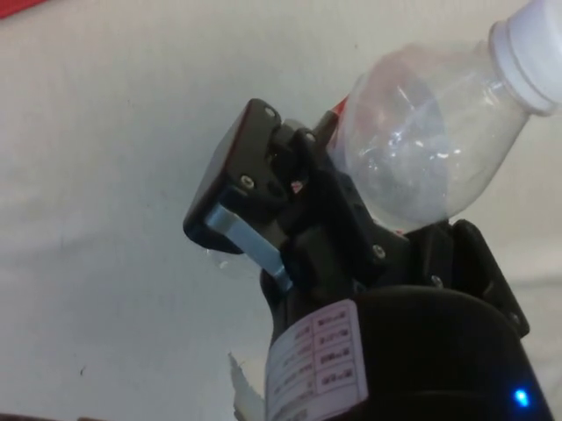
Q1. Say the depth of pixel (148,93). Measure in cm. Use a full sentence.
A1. Pixel (148,93) lies at roughly 40.3 centimeters from the camera.

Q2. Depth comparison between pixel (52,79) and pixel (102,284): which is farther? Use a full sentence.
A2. Comparing how far pixel (52,79) and pixel (102,284) are from the camera, the farther is pixel (102,284).

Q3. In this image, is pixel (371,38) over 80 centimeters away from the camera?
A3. Nope.

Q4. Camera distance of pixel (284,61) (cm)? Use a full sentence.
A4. From the lens, pixel (284,61) is about 40.5 centimeters away.

